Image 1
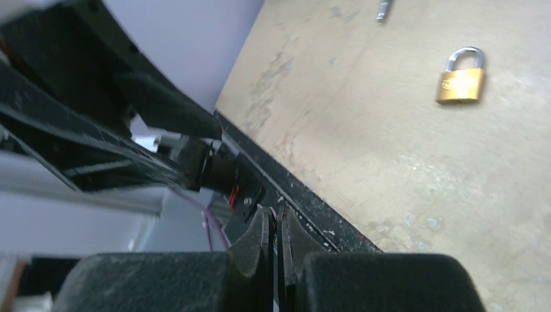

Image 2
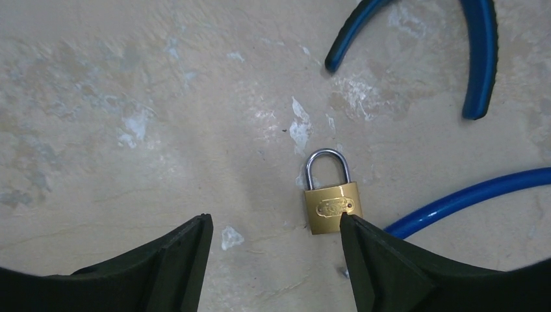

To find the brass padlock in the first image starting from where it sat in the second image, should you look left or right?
Right.

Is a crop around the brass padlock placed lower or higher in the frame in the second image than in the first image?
Lower.

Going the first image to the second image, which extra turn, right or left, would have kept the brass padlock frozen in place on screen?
Left.

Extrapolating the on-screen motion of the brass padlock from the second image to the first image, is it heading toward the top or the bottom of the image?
The top.

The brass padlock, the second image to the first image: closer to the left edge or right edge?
Right edge.

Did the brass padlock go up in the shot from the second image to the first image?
Yes.

